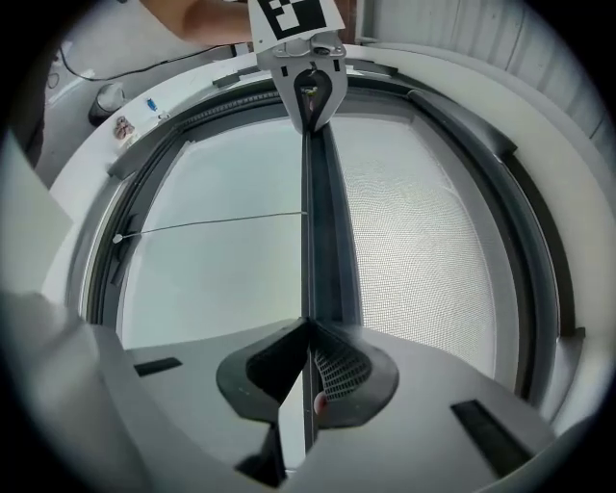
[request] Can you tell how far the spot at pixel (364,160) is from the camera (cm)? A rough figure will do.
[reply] 26
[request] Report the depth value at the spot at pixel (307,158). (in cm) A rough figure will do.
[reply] 16
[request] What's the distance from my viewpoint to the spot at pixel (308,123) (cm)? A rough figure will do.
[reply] 17
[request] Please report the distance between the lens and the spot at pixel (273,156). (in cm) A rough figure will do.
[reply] 28
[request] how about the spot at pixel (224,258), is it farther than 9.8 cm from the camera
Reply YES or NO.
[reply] YES
